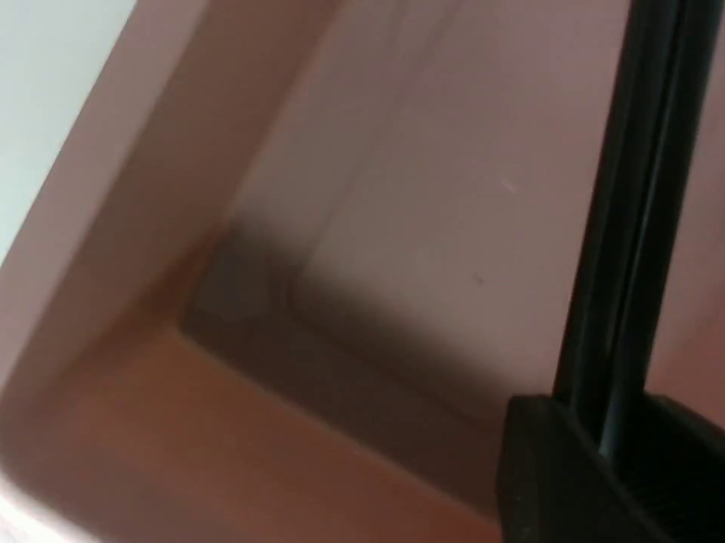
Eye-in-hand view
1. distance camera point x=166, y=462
21.1 cm
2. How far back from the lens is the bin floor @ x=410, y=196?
25.5 cm
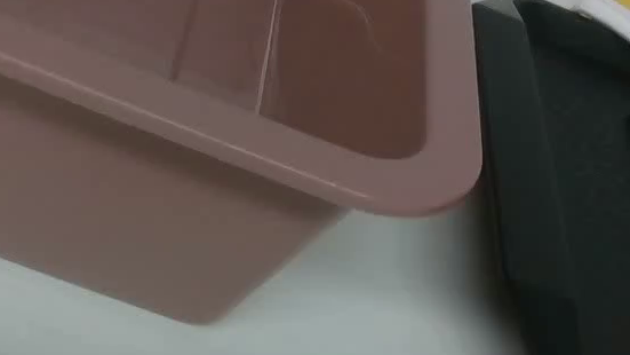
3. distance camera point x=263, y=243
24.7 cm
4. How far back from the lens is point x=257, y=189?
23.1 cm
